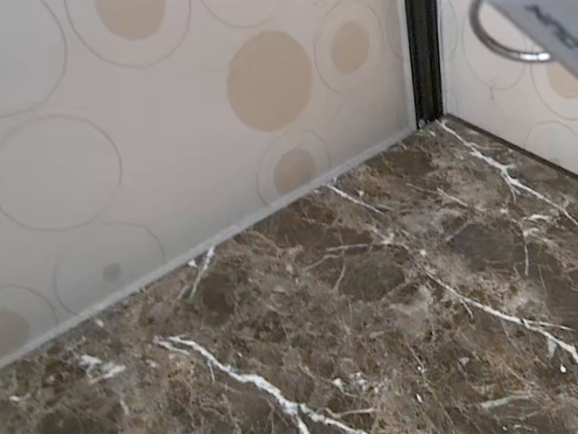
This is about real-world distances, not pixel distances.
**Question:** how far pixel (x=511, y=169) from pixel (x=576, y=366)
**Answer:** 279 mm

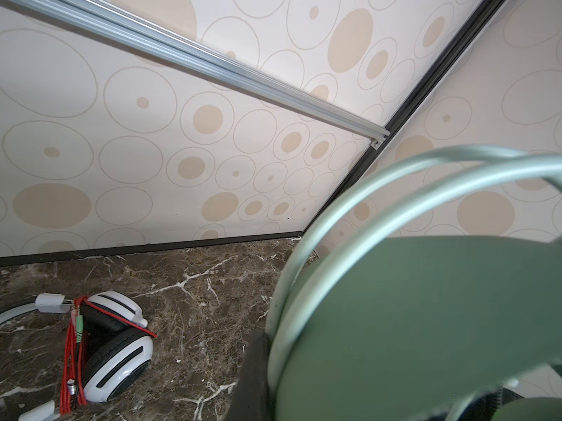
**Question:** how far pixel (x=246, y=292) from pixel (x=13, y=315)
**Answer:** 418 mm

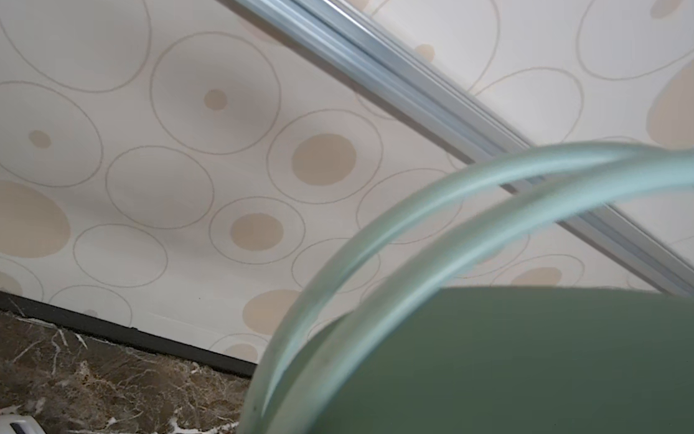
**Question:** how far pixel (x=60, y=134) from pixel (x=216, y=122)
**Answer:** 134 mm

